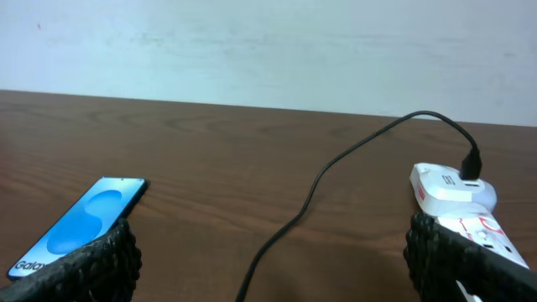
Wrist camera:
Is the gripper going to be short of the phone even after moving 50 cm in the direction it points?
no
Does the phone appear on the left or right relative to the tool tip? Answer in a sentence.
In the photo, the phone is found to the left of the gripper.
